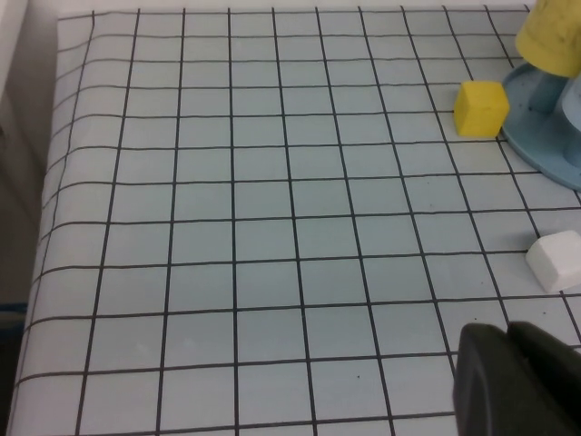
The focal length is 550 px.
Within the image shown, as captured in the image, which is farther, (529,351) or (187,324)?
(187,324)

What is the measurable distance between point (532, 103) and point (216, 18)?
1.227 ft

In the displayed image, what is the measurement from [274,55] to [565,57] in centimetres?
29.9

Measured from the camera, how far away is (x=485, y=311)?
43.5cm

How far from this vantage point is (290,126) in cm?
55.9

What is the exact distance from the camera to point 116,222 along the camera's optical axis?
47.5 centimetres

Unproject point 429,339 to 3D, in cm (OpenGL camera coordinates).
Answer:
(10.3, -8.8, -41.8)

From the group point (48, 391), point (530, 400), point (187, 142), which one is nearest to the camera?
point (530, 400)

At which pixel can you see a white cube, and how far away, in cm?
(556, 262), 43.5 cm

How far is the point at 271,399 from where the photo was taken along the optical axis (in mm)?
386

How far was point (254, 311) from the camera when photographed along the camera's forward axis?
427 mm

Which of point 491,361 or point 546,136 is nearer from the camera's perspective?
point 491,361

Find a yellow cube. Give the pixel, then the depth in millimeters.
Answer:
[479,107], 530 millimeters

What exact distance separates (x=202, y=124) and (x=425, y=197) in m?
0.23

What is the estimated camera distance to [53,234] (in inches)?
18.41

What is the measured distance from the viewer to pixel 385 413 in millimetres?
382

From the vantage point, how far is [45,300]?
1.404 ft

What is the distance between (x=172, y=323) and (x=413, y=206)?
0.770 feet

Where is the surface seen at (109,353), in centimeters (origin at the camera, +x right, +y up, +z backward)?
(-13.2, -9.4, -40.1)
